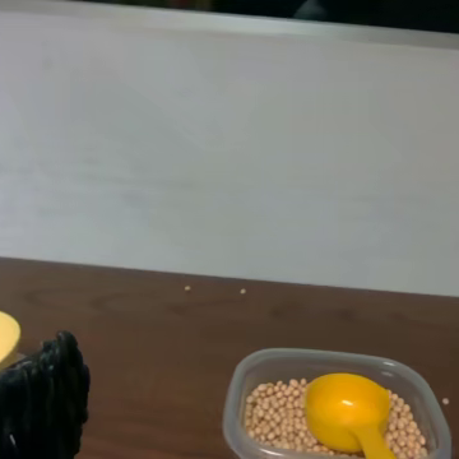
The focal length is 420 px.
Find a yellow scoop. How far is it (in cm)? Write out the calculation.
Pixel: (347, 400)
Edge pixels: (306, 416), (388, 416)
Apparent size = 388 - 306 = 82 px
True size ≈ 5.9 cm
Depth = focal length * true size / apparent size = 420 * 5.9 / 82 = 30.2 cm
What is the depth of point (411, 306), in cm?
61.5
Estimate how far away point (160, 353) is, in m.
0.458
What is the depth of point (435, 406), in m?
0.309
